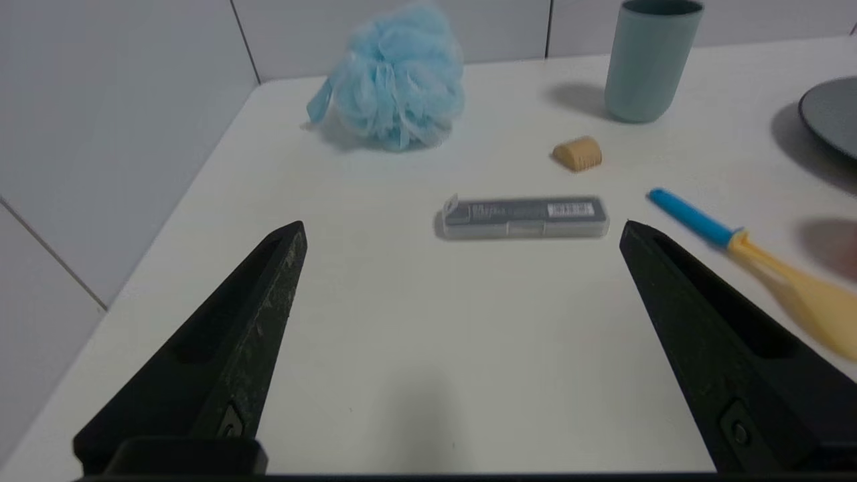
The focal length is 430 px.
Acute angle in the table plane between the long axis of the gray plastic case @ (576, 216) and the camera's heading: 83 degrees
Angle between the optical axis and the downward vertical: 46 degrees
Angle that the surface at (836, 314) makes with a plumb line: 81 degrees
